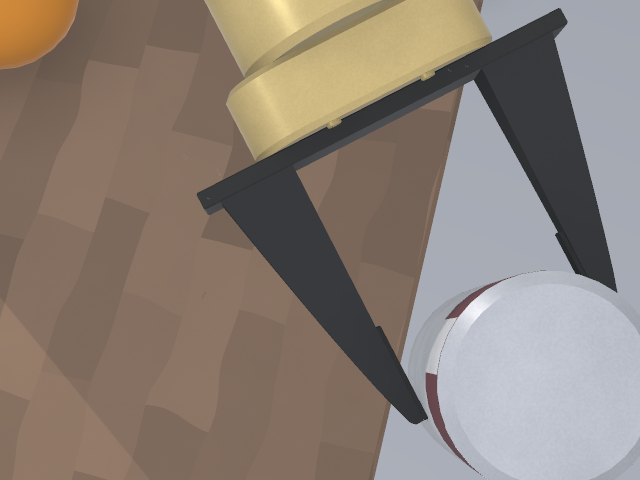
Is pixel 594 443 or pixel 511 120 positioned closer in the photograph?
pixel 594 443

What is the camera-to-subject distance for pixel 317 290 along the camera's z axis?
0.477 meters

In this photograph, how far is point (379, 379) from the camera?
1.568 ft

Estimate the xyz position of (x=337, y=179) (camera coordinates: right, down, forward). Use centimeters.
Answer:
(0.7, -2.5, 62.0)

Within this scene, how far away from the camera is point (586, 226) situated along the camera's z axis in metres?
0.482

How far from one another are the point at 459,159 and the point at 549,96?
980 mm

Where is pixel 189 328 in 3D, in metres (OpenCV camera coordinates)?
(-0.052, 0.036, 0.591)

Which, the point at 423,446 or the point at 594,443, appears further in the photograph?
the point at 423,446

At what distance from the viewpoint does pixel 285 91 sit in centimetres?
46.8

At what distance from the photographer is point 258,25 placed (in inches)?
18.31

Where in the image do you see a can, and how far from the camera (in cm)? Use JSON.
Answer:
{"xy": [533, 378], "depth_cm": 42.2}

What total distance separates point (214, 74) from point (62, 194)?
0.279 ft

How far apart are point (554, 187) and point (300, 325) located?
0.149 m

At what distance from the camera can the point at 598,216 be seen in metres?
0.482

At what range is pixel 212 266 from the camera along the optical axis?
0.602 meters

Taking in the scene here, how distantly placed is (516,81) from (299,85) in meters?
0.072

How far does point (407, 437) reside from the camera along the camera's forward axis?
134.3 centimetres

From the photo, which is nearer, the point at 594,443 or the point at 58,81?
the point at 594,443
